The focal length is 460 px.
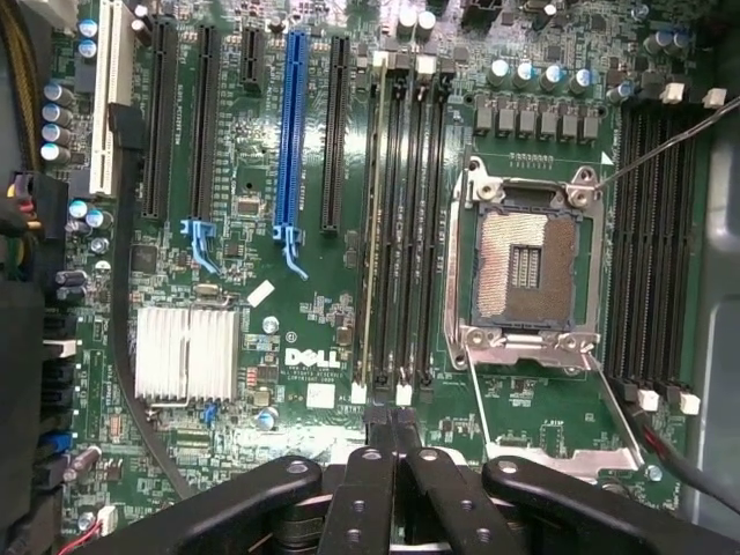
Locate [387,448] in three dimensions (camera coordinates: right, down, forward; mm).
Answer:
(5, 43, 118)

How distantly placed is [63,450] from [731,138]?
1.166ft

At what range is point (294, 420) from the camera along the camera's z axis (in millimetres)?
220

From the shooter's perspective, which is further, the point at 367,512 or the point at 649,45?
the point at 649,45

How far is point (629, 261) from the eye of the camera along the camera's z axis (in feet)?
0.73

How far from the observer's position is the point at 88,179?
0.21 meters

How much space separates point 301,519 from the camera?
9.4 centimetres

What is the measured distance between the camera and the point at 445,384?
222 millimetres

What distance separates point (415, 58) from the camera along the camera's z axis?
0.672ft

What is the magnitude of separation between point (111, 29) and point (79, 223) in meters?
0.09

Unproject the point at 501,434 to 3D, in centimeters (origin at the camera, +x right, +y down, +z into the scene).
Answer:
(6.6, 7.5, 22.5)

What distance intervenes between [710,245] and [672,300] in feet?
0.11

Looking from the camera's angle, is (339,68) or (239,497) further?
(339,68)

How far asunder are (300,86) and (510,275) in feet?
0.44

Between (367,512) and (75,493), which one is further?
(75,493)

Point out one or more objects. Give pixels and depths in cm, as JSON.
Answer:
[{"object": "processor socket", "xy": [525, 266], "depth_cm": 22.1}, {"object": "heatsink", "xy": [185, 354], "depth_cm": 20.9}]

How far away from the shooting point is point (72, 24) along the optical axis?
0.684 ft

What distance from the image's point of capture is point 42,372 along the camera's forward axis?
0.677ft
